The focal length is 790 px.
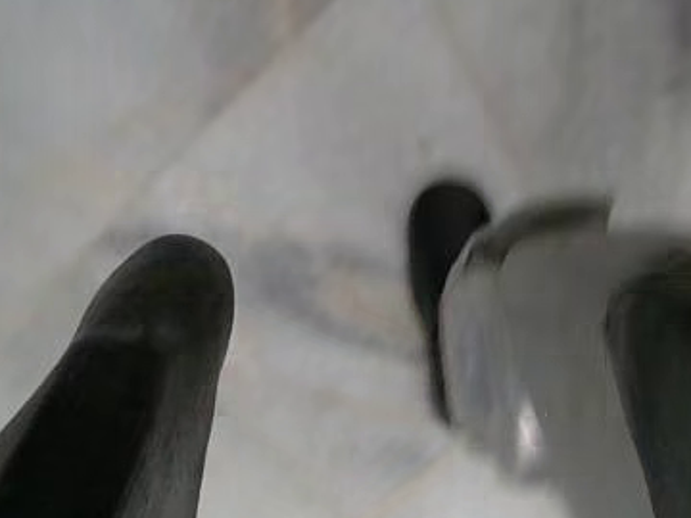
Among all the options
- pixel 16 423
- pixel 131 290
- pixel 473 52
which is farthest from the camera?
pixel 473 52

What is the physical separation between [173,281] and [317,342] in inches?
21.12

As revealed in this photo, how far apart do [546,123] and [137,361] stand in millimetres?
564

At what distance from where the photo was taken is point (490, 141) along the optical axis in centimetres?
59.9

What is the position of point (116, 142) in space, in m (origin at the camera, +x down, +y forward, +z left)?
(-0.092, 0.620, 0.182)

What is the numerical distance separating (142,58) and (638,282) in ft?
1.87

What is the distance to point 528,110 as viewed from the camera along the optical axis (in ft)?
1.95

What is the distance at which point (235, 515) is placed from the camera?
641mm

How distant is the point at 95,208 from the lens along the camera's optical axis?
62.7 centimetres

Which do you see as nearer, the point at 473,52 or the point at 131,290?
the point at 131,290

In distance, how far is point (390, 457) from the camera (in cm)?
62.6

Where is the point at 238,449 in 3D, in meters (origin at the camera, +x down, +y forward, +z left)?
(0.157, 0.636, 0.087)

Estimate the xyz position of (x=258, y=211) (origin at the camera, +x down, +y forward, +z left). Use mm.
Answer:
(-37, 617, 69)

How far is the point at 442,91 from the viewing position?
59.8cm

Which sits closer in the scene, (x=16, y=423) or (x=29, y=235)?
(x=16, y=423)

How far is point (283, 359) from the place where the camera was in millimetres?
626

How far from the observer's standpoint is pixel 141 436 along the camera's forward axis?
6.4cm

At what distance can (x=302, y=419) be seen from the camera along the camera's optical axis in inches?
24.76

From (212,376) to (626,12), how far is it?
0.58 meters

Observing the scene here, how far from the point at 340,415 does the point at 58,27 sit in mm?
381

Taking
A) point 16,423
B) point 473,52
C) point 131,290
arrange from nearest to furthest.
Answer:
point 16,423 < point 131,290 < point 473,52

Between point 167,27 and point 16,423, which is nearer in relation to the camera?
point 16,423

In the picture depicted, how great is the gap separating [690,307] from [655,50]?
1.843ft
